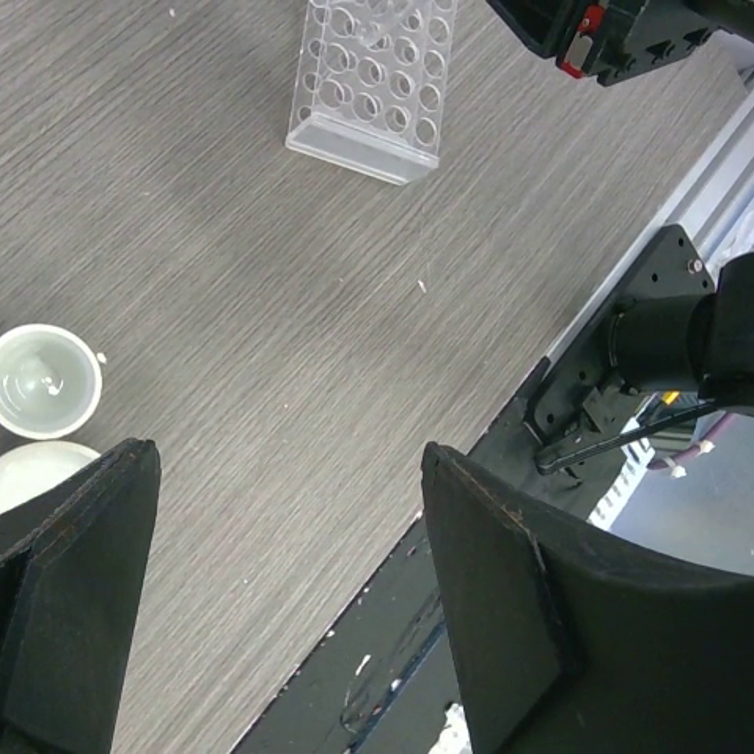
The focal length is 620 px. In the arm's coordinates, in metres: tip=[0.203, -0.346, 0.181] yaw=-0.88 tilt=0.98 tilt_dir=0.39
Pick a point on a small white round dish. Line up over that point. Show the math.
Small white round dish: pixel (30, 470)
Going straight down, the gripper lands at: (154, 430)
Gap right in the picture: about -0.055 m
Gap up in the picture: about -0.015 m
Picture right, in the arm's axes = (cos(yaw), sin(yaw)) = (cos(-0.88), sin(-0.88)) = (0.637, -0.771)
Picture up, in the arm's axes = (-sin(yaw), cos(yaw)) = (0.771, 0.637)
Move = gap right * picture right + gap up * picture up = -0.055 * (0.637, -0.771) + (-0.015) * (0.771, 0.637) = (-0.047, 0.033) m
Goal = tip + move = (0.203, -0.346) + (-0.047, 0.033) = (0.156, -0.313) m
Length of the move = sqrt((-0.047)^2 + 0.033^2) = 0.057 m
Already lined up (within 0.02 m)? 0.057 >= 0.02, so no
